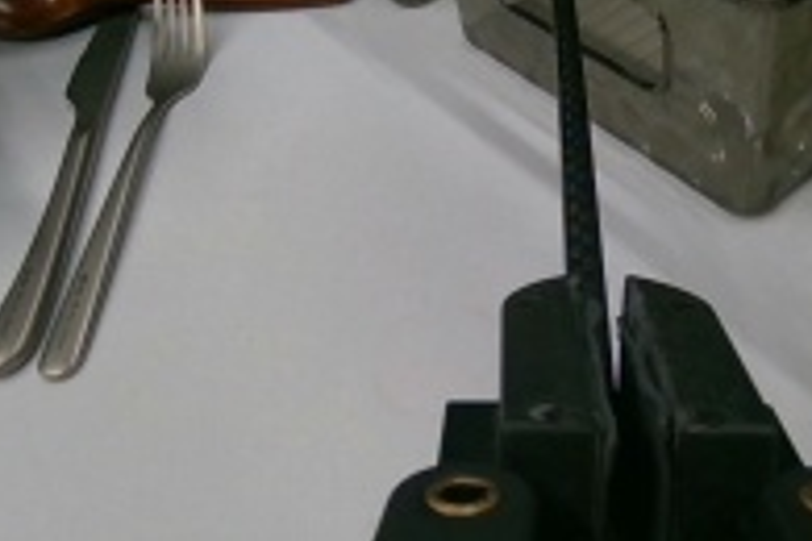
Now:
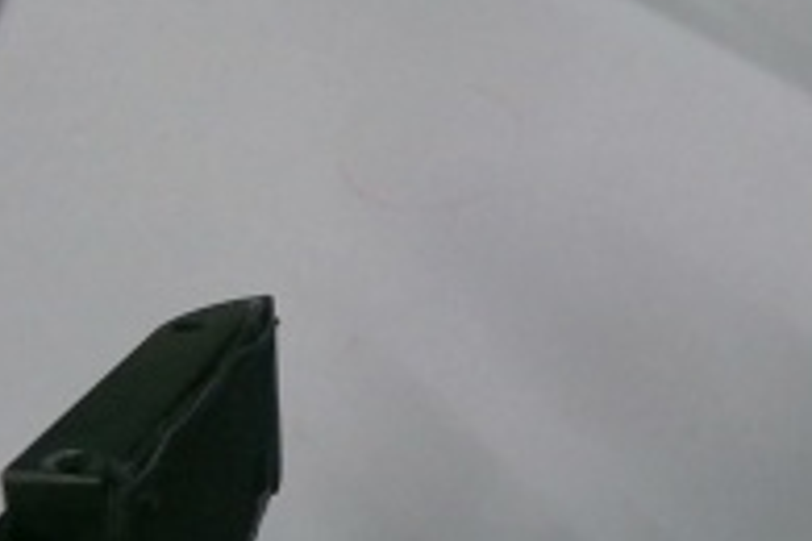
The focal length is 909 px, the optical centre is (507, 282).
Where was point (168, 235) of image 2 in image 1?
[247, 428]
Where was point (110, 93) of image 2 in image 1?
[213, 301]
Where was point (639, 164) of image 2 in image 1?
hidden
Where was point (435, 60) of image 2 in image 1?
[450, 284]
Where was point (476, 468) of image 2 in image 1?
out of view
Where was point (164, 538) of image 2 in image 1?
on the gripper
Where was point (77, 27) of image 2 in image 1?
[191, 238]
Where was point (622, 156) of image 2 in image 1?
hidden
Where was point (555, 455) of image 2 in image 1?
out of view
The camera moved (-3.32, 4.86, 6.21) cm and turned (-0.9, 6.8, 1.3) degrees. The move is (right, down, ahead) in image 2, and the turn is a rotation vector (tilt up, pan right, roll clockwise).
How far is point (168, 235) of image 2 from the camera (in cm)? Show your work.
Same point in image 1: (247, 428)
Lens distortion: small
Corrected for the turn = (247, 428) rotated by (0.9, -6.8, -1.3) degrees = (130, 427)
Parallax in y = 427 − 235 = 192 px
Pixels from centre = 427 − 282 = 145 px
Depth = (focal length × move down − pixels from centre × move ahead) / parallax = (909 × 4.86 − 145 × 6.21) / 192 = (4417.74 − 900.45) / 192 = 3517.29 / 192 = 18.3 cm
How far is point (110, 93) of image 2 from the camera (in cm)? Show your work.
Same point in image 1: (213, 301)
Lens distortion: small
Corrected for the turn = (213, 301) rotated by (0.9, -6.8, -1.3) degrees = (89, 296)
Parallax in y = 296 − 93 = 203 px
Pixels from centre = 296 − 282 = 14 px
Depth = (focal length × move down − pixels from centre × move ahead) / parallax = (909 × 4.86 − 14 × 6.21) / 203 = (4417.74 − 86.94) / 203 = 4330.8 / 203 = 21.3 cm
